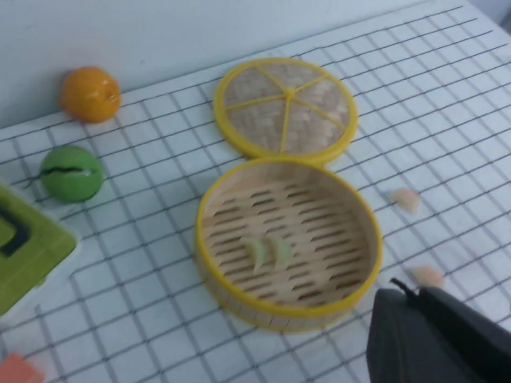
<question>Ignore everything else; how wide is the steamer? Report lengths in inches. Format: JSON</question>
<answer>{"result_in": 8.5}</answer>
